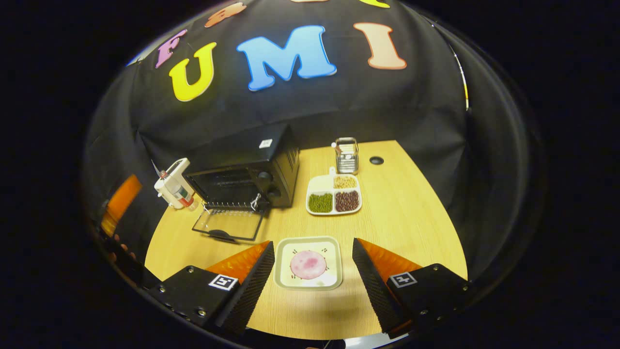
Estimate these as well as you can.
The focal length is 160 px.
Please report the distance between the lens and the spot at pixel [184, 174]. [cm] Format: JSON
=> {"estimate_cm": 37.4}
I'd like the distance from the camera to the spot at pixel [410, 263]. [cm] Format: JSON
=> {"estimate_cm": 8.1}
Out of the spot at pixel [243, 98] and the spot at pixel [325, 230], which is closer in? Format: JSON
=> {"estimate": "spot at pixel [325, 230]"}
